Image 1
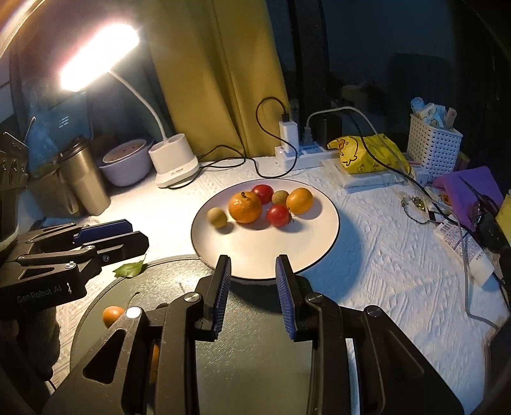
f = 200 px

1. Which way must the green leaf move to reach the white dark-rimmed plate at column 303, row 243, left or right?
right
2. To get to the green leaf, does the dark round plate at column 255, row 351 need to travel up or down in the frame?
up
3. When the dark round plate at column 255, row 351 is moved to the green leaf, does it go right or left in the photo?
left
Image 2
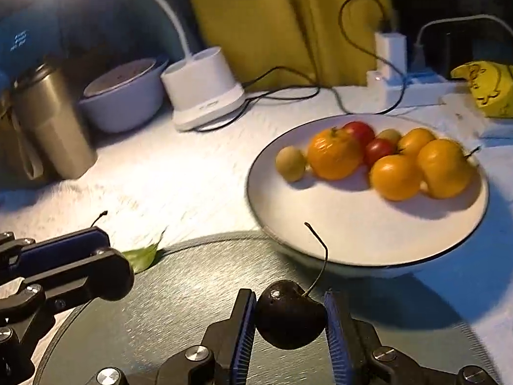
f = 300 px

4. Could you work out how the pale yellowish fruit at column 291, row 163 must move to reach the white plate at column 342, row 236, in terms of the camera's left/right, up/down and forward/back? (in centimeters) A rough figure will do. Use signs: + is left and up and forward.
(-3, -6, -3)
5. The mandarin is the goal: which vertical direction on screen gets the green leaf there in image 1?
up
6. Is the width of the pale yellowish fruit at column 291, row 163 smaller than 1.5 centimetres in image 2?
No
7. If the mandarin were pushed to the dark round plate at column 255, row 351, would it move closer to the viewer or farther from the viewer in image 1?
closer
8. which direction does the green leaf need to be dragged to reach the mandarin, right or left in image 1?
right
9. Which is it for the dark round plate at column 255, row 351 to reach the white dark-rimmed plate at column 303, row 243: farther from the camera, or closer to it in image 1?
farther
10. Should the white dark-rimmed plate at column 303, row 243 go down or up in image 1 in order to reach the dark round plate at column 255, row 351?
down
